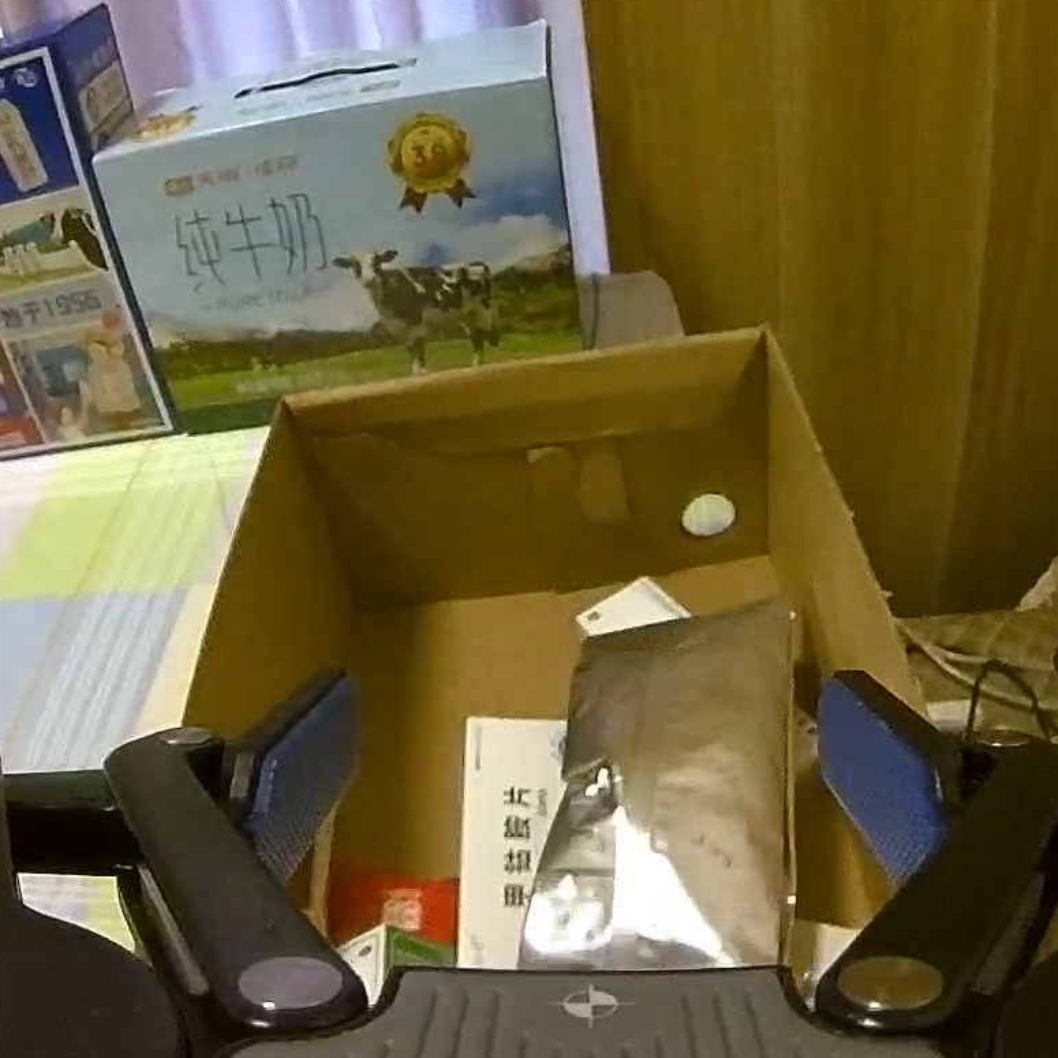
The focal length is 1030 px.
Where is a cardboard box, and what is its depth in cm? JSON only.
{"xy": [352, 216], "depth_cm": 57.3}
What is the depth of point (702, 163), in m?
0.719
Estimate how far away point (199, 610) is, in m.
0.521
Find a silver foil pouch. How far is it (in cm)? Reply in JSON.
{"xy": [662, 870], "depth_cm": 30.1}
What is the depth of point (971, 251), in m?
0.783
